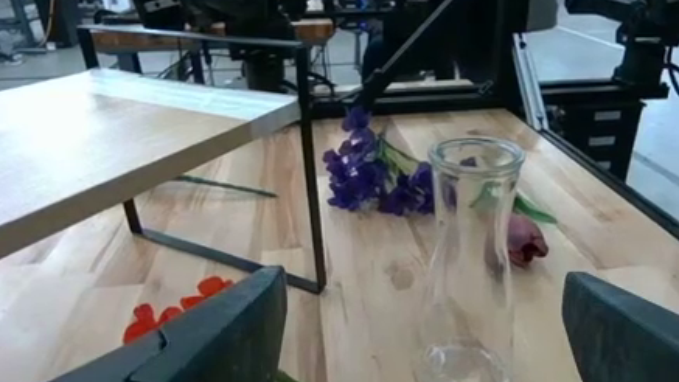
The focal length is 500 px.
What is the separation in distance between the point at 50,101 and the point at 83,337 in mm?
156

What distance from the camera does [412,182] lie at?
19.23 inches

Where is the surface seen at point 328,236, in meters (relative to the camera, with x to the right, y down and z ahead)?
(-0.009, 0.041, 0.451)

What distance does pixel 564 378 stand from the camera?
0.942 ft

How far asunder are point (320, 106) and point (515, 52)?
298 mm

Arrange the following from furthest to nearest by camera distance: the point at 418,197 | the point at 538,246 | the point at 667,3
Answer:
the point at 667,3 → the point at 418,197 → the point at 538,246

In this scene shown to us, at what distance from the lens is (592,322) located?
89 mm

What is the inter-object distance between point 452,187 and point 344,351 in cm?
13.9

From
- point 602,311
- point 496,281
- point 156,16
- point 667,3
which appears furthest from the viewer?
point 667,3

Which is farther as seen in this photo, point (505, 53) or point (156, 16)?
point (505, 53)

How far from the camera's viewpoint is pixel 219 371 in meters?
0.07

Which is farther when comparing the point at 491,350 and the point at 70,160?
the point at 491,350

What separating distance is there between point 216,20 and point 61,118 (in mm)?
269

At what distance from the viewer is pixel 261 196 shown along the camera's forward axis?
53.1cm

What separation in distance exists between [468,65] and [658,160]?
2.11m

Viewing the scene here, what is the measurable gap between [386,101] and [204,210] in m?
0.36

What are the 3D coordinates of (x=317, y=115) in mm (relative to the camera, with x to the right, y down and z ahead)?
(-30, -109, 740)

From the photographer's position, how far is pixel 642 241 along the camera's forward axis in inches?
16.25

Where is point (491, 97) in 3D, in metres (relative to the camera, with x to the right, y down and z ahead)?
(0.237, -0.146, 0.766)

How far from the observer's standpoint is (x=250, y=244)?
0.45m

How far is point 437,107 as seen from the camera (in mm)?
768

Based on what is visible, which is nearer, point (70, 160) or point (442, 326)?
point (70, 160)

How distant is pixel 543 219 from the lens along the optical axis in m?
0.45
